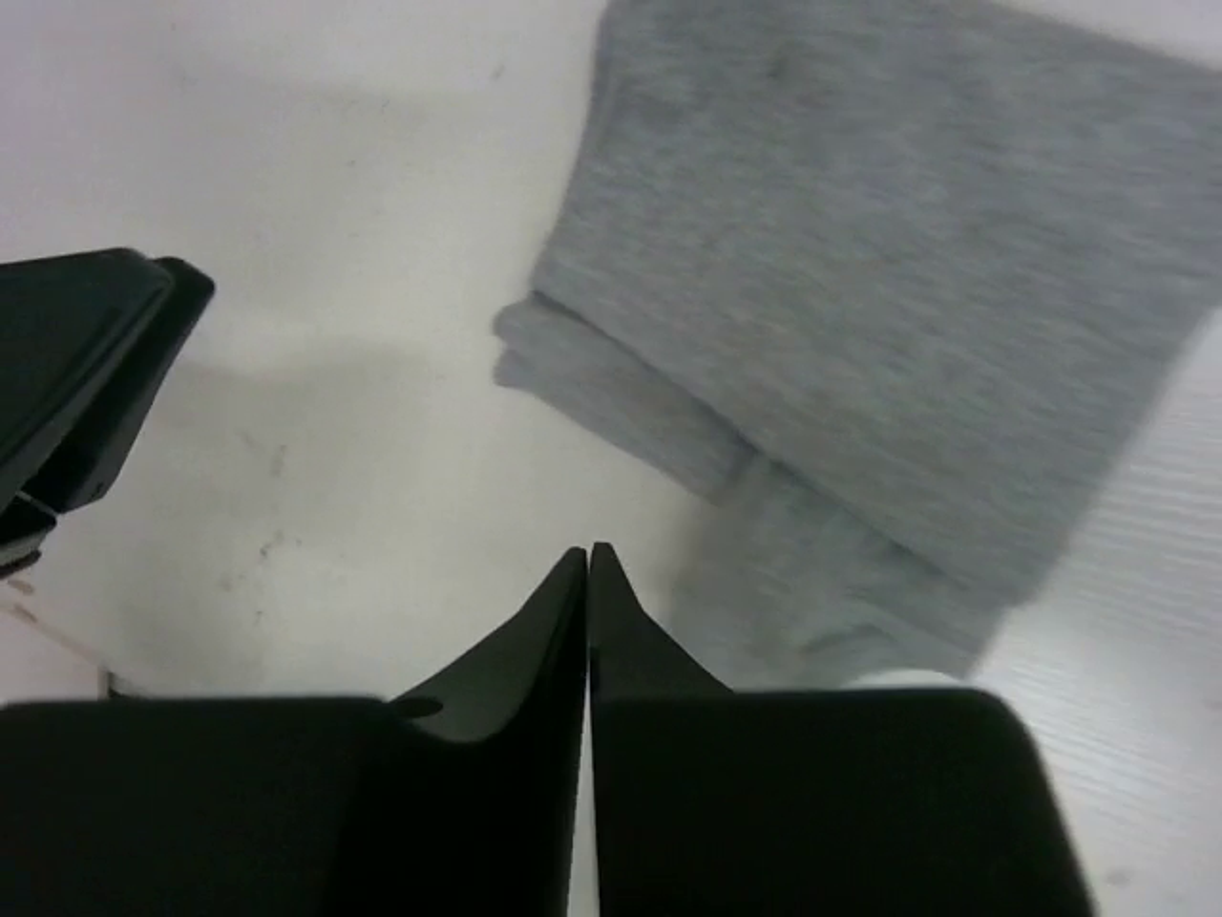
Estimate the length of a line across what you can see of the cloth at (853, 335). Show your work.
Actual size ~ 18.8 cm
Edges: (556, 230), (1131, 433)
Size in the image = sqrt((1131 - 556)**2 + (433 - 230)**2) = 610 px
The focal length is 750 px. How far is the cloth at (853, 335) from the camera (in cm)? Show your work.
Depth = focal length * actual size / size in the image = 750 * 18.8 / 610 = 23.1 cm
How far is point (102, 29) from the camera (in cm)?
37.8
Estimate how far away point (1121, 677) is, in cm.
21.1
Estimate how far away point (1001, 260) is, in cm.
21.1
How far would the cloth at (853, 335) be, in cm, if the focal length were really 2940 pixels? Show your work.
Depth = focal length * actual size / size in the image = 2940 * 18.8 / 610 = 90.6 cm
